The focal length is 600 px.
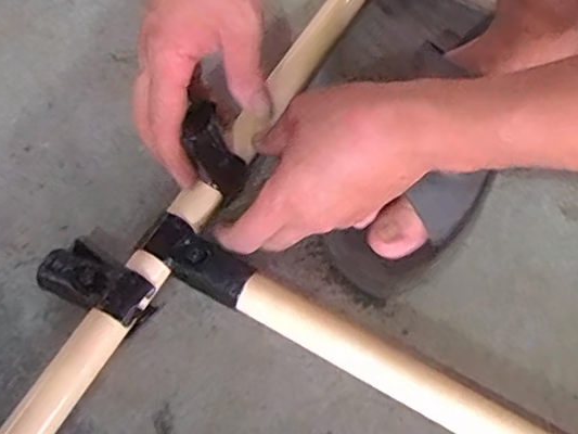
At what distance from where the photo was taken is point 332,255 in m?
0.441

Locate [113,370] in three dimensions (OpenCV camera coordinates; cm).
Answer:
(-11.7, 10.2, 40.2)

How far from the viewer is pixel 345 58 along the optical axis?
0.531 metres

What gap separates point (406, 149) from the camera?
0.339m

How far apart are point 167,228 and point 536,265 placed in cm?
26.8

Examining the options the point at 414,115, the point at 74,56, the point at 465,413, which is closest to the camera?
the point at 414,115

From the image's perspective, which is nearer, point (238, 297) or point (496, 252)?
point (238, 297)

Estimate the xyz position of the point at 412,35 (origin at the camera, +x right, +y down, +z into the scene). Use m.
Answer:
(0.111, -0.163, 0.542)

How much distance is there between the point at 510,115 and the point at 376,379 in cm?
18.1

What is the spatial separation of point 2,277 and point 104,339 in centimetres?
10.7

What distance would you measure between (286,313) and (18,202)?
8.90 inches

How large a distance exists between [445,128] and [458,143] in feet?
0.036

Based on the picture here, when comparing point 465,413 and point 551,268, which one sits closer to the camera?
point 465,413

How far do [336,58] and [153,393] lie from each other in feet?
1.037

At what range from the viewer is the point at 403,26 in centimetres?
54.6

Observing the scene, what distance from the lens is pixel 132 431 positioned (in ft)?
1.261

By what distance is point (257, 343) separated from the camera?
411 mm

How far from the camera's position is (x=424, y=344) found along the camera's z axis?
41.7cm

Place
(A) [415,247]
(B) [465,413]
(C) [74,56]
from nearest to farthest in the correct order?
(B) [465,413]
(A) [415,247]
(C) [74,56]

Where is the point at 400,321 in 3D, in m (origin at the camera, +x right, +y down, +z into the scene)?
(0.078, 0.073, 0.422)

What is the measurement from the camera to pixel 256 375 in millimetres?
402

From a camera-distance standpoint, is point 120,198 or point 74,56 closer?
point 120,198

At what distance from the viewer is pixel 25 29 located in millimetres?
535
